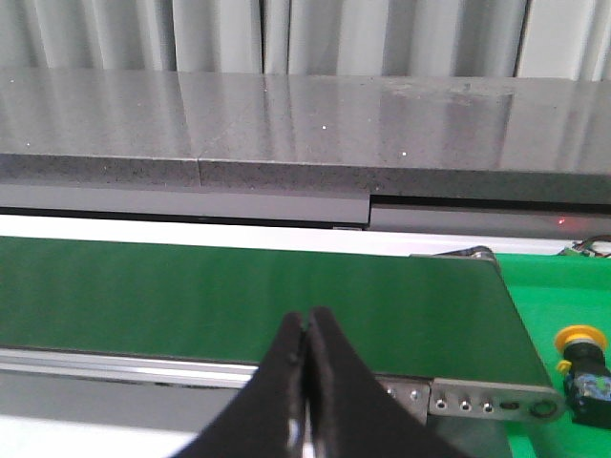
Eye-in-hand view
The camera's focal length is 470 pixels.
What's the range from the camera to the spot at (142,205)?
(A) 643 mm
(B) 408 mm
A

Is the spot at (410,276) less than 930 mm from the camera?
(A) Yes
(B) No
A

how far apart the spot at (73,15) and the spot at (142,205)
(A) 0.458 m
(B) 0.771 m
B

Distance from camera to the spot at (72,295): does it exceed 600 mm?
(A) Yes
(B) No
B

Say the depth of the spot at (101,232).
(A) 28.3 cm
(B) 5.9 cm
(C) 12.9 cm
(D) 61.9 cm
D

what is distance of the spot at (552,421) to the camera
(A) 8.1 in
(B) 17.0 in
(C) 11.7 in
C

